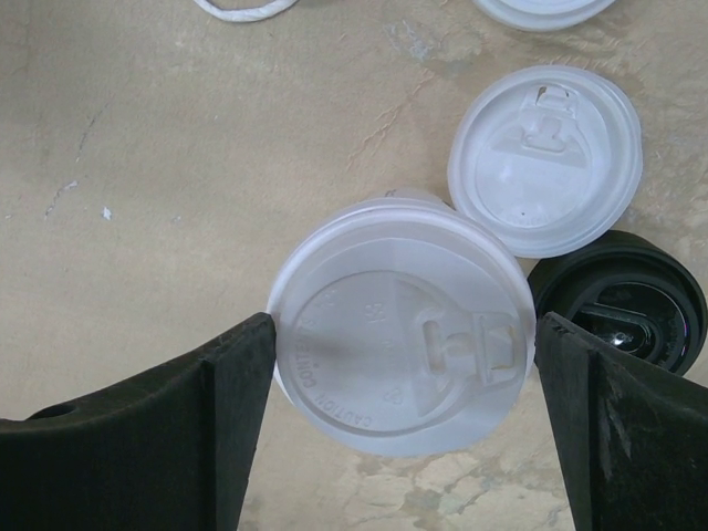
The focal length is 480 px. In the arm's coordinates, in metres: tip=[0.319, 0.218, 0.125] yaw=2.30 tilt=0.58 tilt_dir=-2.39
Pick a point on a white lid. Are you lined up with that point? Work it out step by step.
White lid: pixel (547, 154)
Where the gripper would land: (405, 322)
Error right in the picture: about 0.067 m
Error up in the picture: about 0.043 m
Picture right, in the arm's axes = (cos(yaw), sin(yaw)) = (cos(2.30), sin(2.30)) = (-0.666, 0.746)
Picture up, in the arm's axes = (-sin(yaw), cos(yaw)) = (-0.746, -0.666)
Move = error right * picture right + error up * picture up = 0.067 * (-0.666, 0.746) + 0.043 * (-0.746, -0.666) = (-0.077, 0.021) m
Target = tip + move = (0.319, 0.218) + (-0.077, 0.021) = (0.242, 0.239) m
Distance to move = sqrt((-0.077)^2 + 0.021^2) = 0.080 m
Lined up (within 0.02 m)? 0.080 >= 0.02, so no
